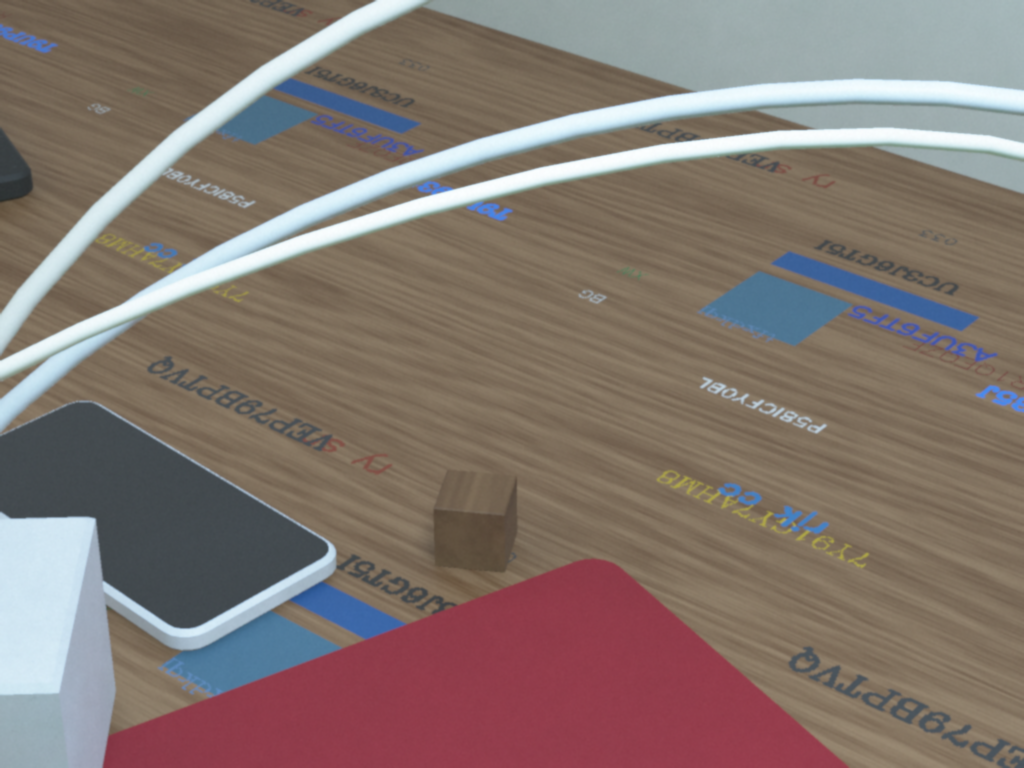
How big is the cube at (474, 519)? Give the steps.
Physical span ≈ 3.2 cm
Endpoints: (470, 568), (479, 472)
Span in the image = √((479 - 470)² + (568 - 472)²) = 96 px
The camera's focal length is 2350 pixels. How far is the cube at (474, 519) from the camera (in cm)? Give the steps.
Depth = focal length · physical span / span in the image = 2350 · 3.2 / 96 = 78.3 cm
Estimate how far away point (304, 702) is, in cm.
71.2
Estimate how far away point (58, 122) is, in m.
1.074
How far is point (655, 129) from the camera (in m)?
1.064
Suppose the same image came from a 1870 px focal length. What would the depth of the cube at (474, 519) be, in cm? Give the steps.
Depth = focal length · physical span / span in the image = 1870 · 3.2 / 96 = 62.3 cm
